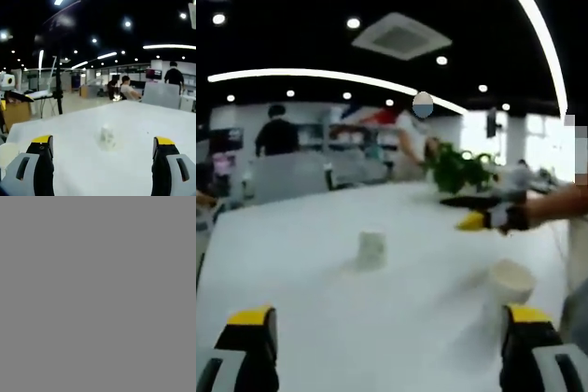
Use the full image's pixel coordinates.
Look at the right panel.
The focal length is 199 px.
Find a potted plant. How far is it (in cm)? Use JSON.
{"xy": [459, 169], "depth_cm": 79.3}
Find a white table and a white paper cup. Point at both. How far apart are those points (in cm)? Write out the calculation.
White table: at (296, 275), depth ~ 38.8 cm
White paper cup: at (371, 248), depth ~ 41.7 cm
Difference in the image plane ~ 17.0 cm
Depth difference = 41.7 - 38.8 = 2.9 cm
Distance = sqrt(difference in the image plane**2 + depth difference**2) = sqrt(17.0**2 + 2.9**2) = 17.2 cm
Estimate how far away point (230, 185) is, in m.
2.330
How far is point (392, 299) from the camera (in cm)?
33.6
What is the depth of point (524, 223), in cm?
31.0
